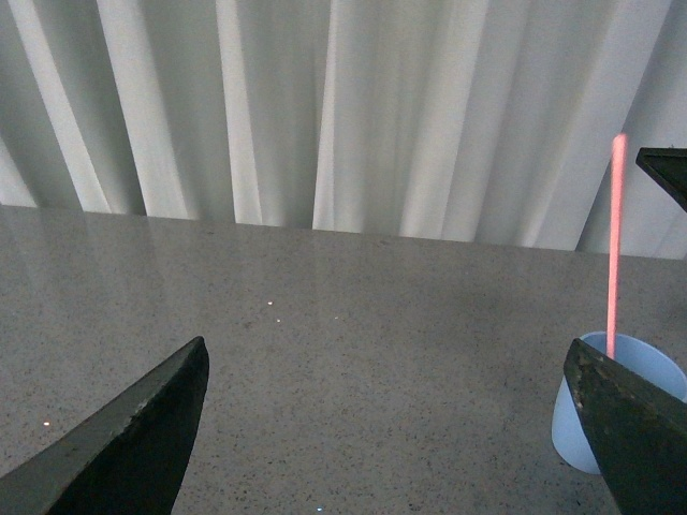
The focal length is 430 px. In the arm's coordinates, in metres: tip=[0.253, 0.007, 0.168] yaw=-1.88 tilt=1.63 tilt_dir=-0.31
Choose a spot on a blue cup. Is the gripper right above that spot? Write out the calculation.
Blue cup: at (636, 354)
Where the gripper would land: below the image
Gap right in the image ≈ 0.231 m
Gap up in the image ≈ 0.188 m
Image right, in the arm's axes = (cos(yaw), sin(yaw)) = (cos(-1.88), sin(-1.88)) = (-0.304, -0.953)
Image up, in the arm's axes = (-sin(yaw), cos(yaw)) = (0.953, -0.304)
Move = gap right × image right + gap up × image up = 0.231 × (-0.304, -0.953) + 0.188 × (0.953, -0.304) = (0.109, -0.277) m
New position = tip + move = (0.253, 0.007) + (0.109, -0.277) = (0.362, -0.270) m
Distance to move = √(0.109² + (-0.277)²) = 0.298 m
Lined up (within 0.02 m)? 0.298 ≥ 0.02, so no
